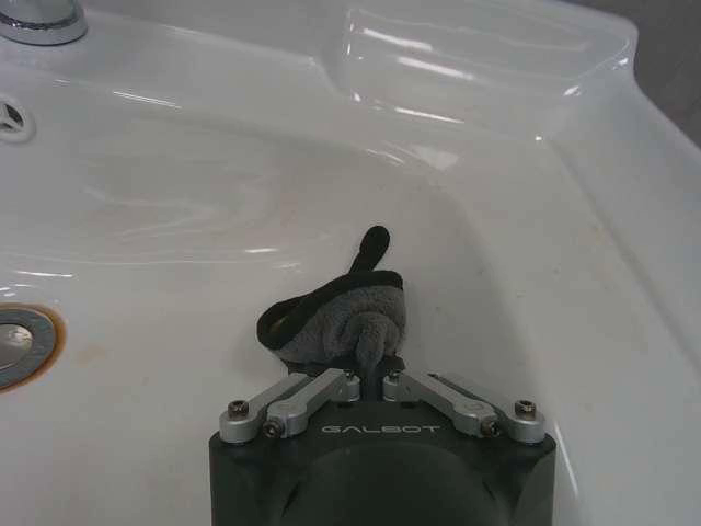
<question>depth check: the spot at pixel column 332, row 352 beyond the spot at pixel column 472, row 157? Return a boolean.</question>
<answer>False</answer>
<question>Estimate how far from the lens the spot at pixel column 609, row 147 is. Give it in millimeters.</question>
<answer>293mm.</answer>
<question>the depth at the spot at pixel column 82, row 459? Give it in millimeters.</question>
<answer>228mm.</answer>
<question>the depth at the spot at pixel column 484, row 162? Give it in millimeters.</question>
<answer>280mm.</answer>
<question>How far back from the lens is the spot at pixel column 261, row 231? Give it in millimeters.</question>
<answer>295mm.</answer>
